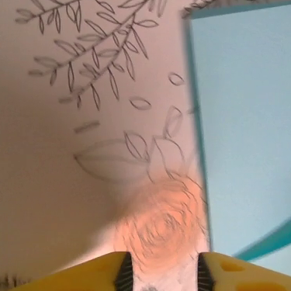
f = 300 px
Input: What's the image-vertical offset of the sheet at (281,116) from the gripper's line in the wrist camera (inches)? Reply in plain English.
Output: That's 1.1 inches up, gripper frame.
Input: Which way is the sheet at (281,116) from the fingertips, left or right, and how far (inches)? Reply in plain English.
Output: 2.1 inches right, approximately.
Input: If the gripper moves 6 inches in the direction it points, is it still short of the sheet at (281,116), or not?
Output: No.
